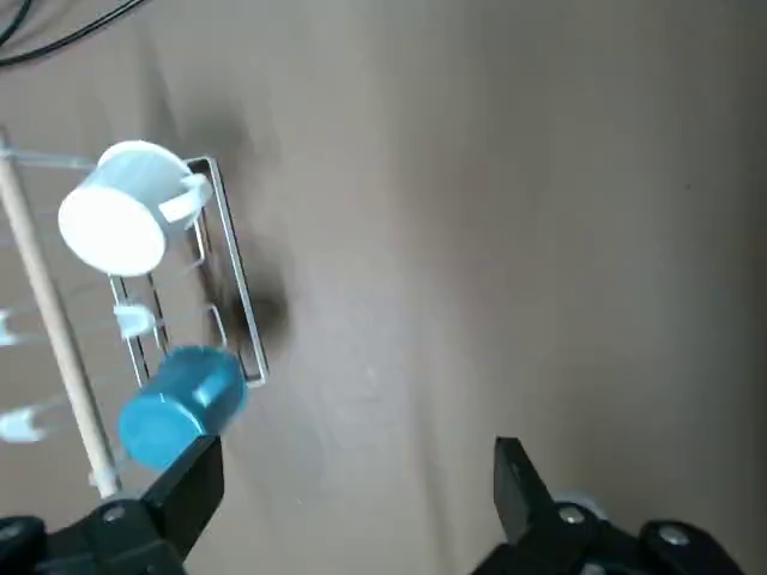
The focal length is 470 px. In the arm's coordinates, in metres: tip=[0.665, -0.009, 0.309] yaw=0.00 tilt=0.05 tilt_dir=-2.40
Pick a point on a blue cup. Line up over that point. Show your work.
Blue cup: at (195, 392)
Where the gripper would land: (394, 294)
Gap right in the picture ≈ -0.133 m
Gap up in the picture ≈ -0.043 m
Picture right, in the arm's axes = (cos(yaw), sin(yaw)) = (cos(0.00), sin(0.00)) = (1.000, 0.000)
Picture up, in the arm's axes = (-sin(yaw), cos(yaw)) = (0.000, 1.000)
Move = gap right * picture right + gap up * picture up = -0.133 * (1.000, 0.000) + (-0.043) * (0.000, 1.000) = (-0.133, -0.043) m
Target = tip + move = (0.665, -0.009) + (-0.133, -0.043) = (0.532, -0.052) m
Distance to move = sqrt((-0.133)^2 + (-0.043)^2) = 0.140 m
Lined up to begin with (within 0.02 m)? 0.140 >= 0.02, so no
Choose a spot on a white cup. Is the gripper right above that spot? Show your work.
White cup: at (142, 197)
Where the gripper would land: (394, 294)
Gap right in the picture ≈ -0.155 m
Gap up in the picture ≈ 0.090 m
Picture right, in the arm's axes = (cos(yaw), sin(yaw)) = (cos(0.00), sin(0.00)) = (1.000, 0.000)
Picture up, in the arm's axes = (-sin(yaw), cos(yaw)) = (0.000, 1.000)
Move = gap right * picture right + gap up * picture up = -0.155 * (1.000, 0.000) + 0.090 * (0.000, 1.000) = (-0.155, 0.090) m
Target = tip + move = (0.665, -0.009) + (-0.155, 0.090) = (0.510, 0.081) m
Distance to move = sqrt((-0.155)^2 + 0.090^2) = 0.179 m
Lined up (within 0.02 m)? 0.179 >= 0.02, so no
